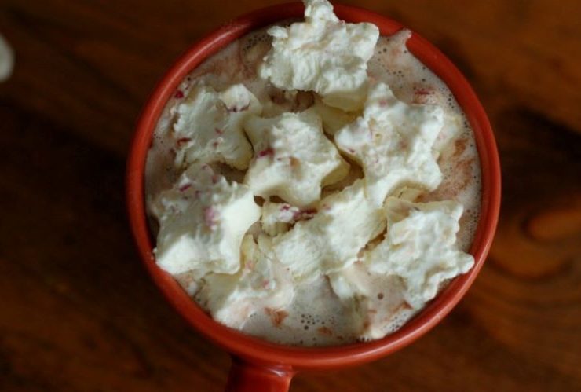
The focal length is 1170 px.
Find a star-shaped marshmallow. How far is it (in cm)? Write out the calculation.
Position in the image: (392, 143)
Edge pixels: (370, 89), (411, 184)
Size in pixels = √((411 − 370)² + (184 − 89)²) = 103 px
Real size ≈ 2.5 cm
Distance from the camera = focal length × real size ÷ size in pixels = 1170 × 2.5 ÷ 103 = 28.4 cm
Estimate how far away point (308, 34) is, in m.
0.293
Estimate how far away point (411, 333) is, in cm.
29.2
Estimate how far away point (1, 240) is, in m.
0.369
